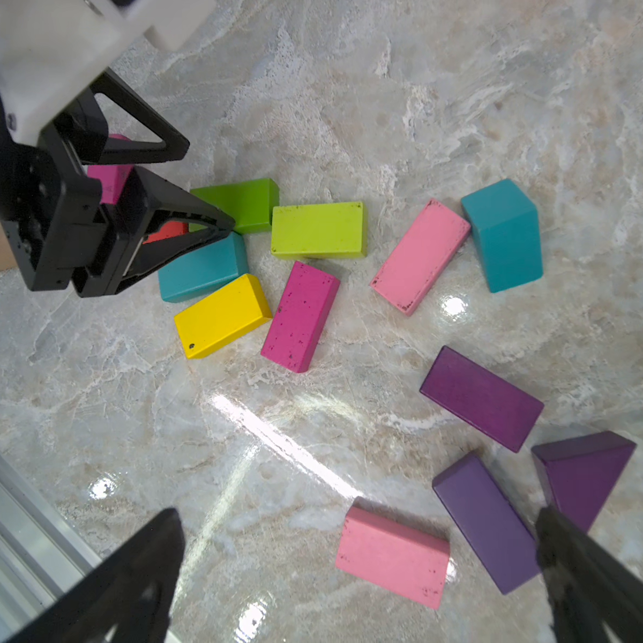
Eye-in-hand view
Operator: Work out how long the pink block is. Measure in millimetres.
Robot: approx. 59 mm
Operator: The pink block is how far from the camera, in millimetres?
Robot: approx. 199 mm
